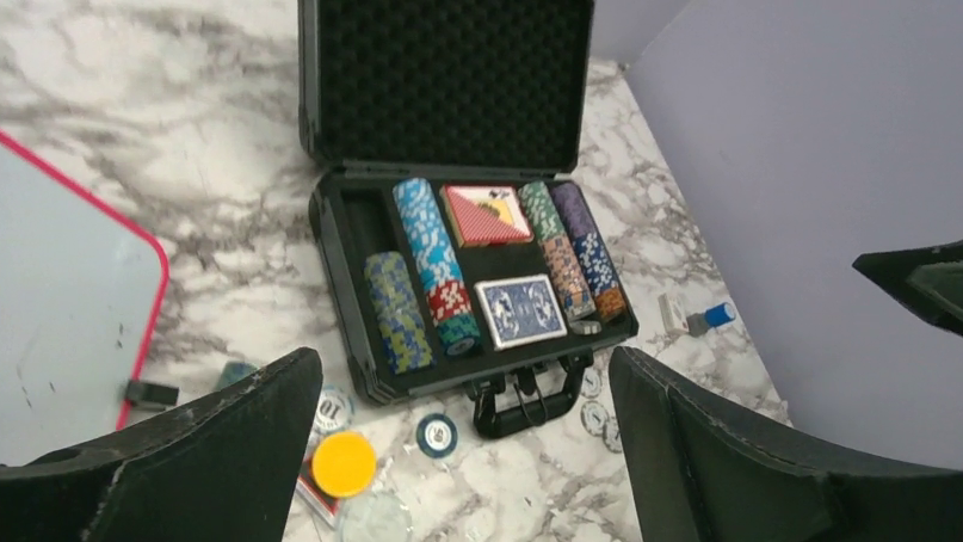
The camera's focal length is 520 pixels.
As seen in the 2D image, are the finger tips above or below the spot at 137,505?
above
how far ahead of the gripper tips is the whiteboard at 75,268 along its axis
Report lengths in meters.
0.121 meters
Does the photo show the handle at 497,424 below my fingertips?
yes
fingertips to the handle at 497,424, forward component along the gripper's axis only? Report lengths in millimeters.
134 millimeters
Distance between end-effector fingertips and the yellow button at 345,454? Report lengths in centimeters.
29.8 centimeters
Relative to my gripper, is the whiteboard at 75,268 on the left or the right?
left
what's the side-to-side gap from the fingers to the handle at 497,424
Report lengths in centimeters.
right 1.2 centimeters
